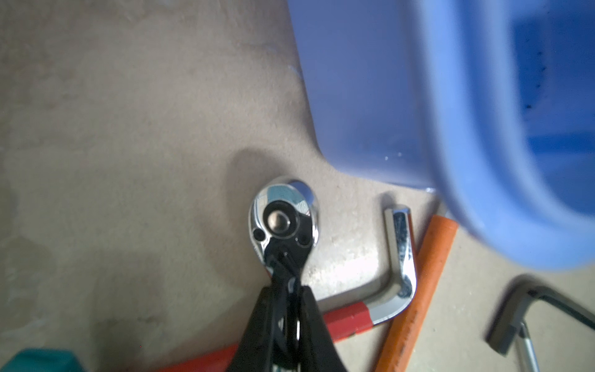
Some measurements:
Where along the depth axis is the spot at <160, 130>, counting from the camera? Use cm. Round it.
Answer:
8
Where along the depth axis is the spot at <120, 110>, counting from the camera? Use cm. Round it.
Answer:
8
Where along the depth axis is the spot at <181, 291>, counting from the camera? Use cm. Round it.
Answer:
9
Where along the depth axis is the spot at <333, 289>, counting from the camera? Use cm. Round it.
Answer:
10
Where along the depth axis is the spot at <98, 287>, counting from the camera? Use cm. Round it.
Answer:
8
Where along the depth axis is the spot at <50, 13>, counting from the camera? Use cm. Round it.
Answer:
8
